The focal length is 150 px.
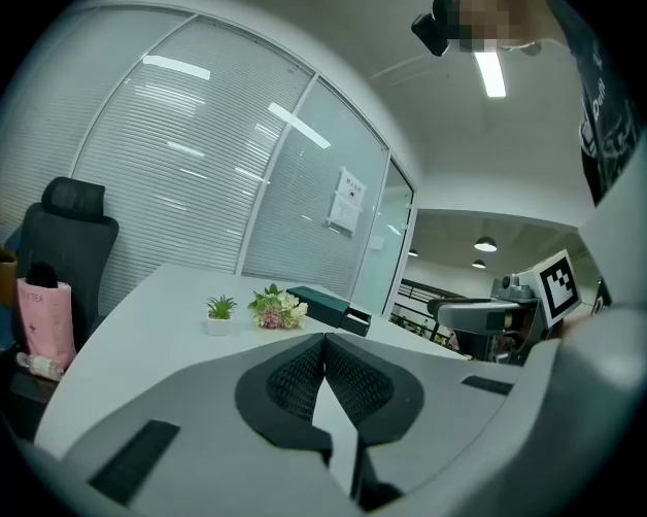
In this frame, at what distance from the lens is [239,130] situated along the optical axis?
67.4 centimetres

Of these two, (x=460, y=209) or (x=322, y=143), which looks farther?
(x=460, y=209)

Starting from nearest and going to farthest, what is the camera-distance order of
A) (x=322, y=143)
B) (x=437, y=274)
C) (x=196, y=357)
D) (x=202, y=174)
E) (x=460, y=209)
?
1. (x=196, y=357)
2. (x=202, y=174)
3. (x=322, y=143)
4. (x=460, y=209)
5. (x=437, y=274)

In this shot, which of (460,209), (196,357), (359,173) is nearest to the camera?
(196,357)

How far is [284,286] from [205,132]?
983 millimetres

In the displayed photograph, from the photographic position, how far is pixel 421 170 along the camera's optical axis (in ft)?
7.251

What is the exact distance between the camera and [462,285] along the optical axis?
322.1 cm

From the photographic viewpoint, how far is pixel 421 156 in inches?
85.14

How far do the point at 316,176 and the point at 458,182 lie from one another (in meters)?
2.294

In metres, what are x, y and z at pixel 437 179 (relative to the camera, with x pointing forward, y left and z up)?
(2.067, -1.862, 1.293)

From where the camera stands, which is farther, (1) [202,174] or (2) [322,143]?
(2) [322,143]

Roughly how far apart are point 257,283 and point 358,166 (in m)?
1.296

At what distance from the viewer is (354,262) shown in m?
1.499

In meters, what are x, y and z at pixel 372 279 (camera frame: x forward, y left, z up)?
(1.843, -0.596, -0.258)

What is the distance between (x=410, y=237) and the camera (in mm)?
2241

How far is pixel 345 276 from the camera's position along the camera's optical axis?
4.776ft

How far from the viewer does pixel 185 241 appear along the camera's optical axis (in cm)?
64.3

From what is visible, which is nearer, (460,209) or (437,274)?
(460,209)

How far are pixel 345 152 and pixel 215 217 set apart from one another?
3.688 feet

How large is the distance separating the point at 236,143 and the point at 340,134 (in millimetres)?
859

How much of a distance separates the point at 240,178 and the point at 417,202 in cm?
251.6

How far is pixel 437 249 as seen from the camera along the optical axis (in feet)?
12.669

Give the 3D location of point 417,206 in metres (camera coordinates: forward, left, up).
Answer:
(2.238, -1.524, 0.844)
